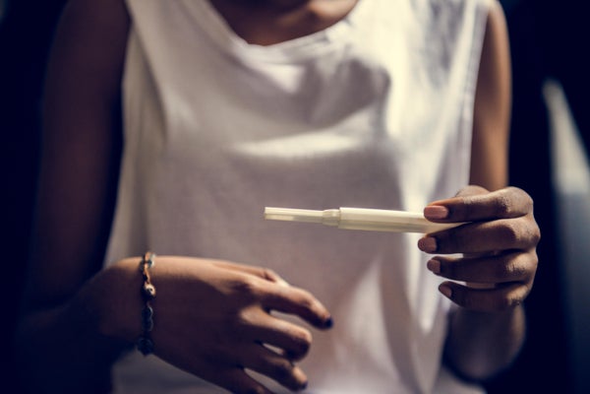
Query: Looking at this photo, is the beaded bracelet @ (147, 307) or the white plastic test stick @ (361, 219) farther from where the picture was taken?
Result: Farther: the beaded bracelet
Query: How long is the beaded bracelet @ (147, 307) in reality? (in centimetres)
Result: Probably 7.0 cm.
